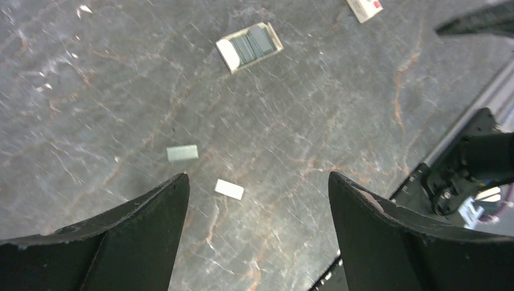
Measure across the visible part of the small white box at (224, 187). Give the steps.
Physical size ≈ 2.6 cm
Edge pixels: (215, 185), (242, 193)
Size in pixels = √((242 - 215)² + (193 - 185)²) = 28 px
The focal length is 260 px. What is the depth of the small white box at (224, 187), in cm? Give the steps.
Depth = focal length · physical size / size in pixels = 260 · 2.6 / 28 = 24.1 cm
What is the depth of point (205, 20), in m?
0.26
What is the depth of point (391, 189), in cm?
32.5
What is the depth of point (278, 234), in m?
0.26
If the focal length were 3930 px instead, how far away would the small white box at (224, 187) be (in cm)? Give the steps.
Depth = focal length · physical size / size in pixels = 3930 · 2.6 / 28 = 364.9 cm
